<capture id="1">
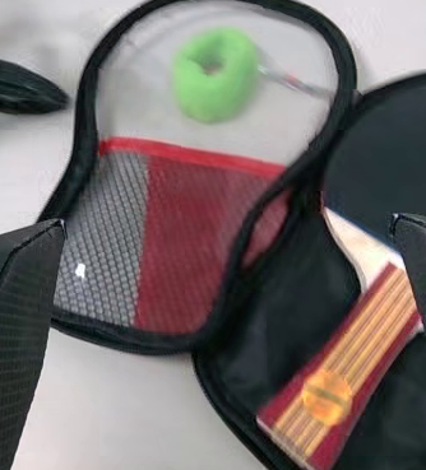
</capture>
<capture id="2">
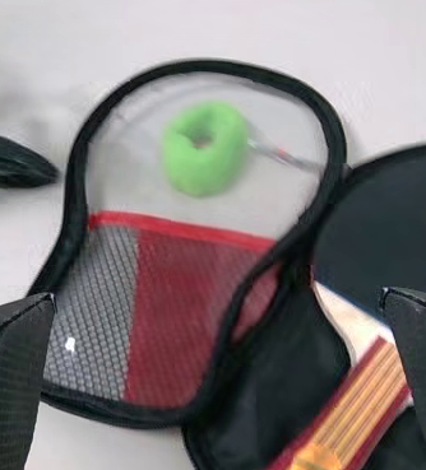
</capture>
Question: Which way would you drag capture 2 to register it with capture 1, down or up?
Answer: up

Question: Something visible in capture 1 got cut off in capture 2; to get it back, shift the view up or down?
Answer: down

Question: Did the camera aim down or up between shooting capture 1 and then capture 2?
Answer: up

